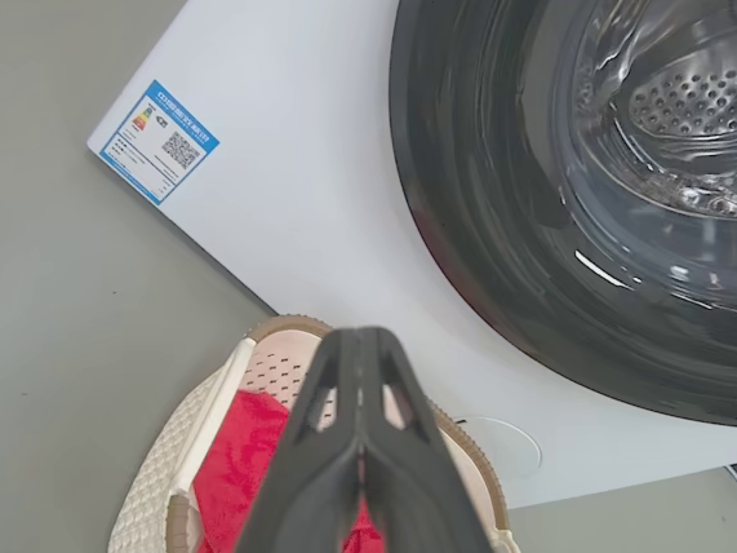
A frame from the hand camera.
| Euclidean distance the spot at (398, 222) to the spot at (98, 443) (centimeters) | 29.3 |
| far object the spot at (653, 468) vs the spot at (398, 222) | spot at (653, 468) |
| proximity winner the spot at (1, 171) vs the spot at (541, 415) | spot at (1, 171) |
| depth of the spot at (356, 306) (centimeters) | 59.7 |
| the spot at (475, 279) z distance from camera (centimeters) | 48.8 |
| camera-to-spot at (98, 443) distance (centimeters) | 49.2 |
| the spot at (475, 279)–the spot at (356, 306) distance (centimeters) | 14.6 |
